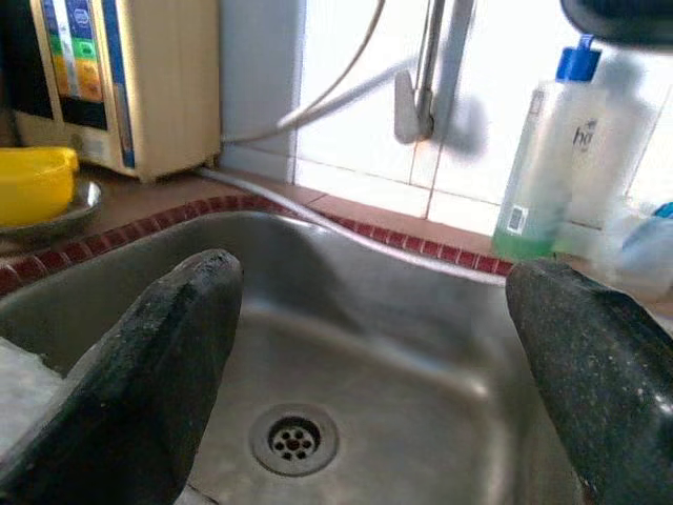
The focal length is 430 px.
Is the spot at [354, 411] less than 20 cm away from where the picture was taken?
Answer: no
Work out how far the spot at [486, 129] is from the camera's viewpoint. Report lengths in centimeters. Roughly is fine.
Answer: around 46 cm
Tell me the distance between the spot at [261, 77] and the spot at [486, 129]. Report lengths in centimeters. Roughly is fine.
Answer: around 30 cm
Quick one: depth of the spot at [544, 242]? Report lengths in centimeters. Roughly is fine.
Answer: around 41 cm
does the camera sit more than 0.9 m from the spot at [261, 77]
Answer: no
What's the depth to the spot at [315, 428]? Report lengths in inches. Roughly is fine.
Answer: around 17 in
